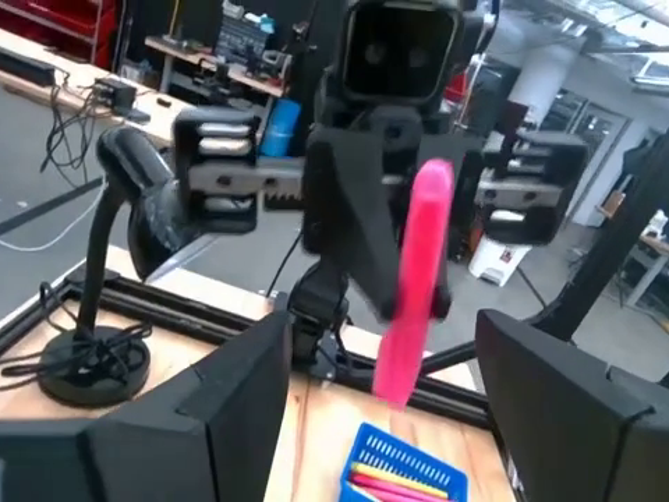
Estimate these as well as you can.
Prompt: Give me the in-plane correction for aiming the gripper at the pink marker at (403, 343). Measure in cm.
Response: Right 0.8 cm, down 2.0 cm.

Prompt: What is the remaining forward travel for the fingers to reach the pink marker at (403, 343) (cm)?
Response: 2.8 cm.

